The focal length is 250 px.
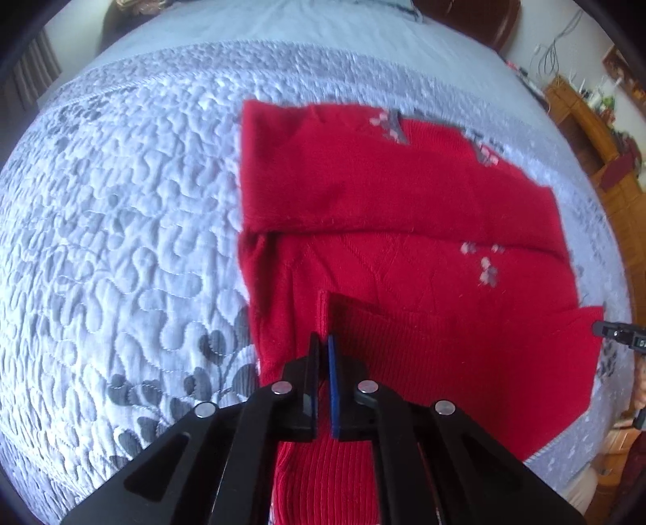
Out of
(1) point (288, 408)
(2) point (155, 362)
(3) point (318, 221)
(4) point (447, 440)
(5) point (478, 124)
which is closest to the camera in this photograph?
(4) point (447, 440)

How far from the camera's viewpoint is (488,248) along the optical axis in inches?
8.52

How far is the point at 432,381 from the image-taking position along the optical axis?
14.2 cm

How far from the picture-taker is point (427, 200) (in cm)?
20.8

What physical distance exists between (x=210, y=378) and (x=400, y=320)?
129mm

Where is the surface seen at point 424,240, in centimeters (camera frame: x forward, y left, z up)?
(19.7, -8.7, 3.0)

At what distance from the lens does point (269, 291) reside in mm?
153

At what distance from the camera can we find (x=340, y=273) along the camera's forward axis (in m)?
0.168

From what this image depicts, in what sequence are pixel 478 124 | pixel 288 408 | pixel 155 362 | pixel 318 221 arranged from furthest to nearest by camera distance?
pixel 478 124, pixel 318 221, pixel 155 362, pixel 288 408

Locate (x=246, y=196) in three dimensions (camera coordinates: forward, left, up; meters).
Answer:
(0.163, 0.054, 0.055)

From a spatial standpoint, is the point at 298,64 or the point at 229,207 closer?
the point at 229,207

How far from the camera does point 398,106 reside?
0.933 ft

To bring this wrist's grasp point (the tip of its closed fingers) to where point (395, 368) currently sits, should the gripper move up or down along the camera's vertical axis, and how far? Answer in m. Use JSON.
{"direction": "down", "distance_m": 0.023}

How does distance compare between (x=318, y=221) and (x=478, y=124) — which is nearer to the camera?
(x=318, y=221)

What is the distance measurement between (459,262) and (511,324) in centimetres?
8.6

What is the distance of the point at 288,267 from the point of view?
0.162 metres

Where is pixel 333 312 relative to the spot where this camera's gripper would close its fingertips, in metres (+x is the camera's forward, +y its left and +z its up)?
(0.009, -0.007, 0.013)

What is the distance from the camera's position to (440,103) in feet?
1.048

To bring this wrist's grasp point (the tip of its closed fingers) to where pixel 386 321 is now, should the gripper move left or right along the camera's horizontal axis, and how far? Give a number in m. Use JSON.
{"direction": "right", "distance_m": 0.041}

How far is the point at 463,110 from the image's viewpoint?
13.00 inches

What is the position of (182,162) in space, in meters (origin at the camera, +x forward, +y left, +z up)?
(0.179, 0.125, 0.100)

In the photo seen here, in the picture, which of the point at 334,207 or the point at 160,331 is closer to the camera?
the point at 160,331

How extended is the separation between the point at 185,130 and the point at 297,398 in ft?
0.832

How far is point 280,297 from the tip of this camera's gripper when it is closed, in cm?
4.0

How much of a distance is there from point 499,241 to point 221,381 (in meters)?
0.287

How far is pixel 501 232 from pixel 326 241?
203 millimetres

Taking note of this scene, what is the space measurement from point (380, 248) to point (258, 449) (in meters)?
0.161
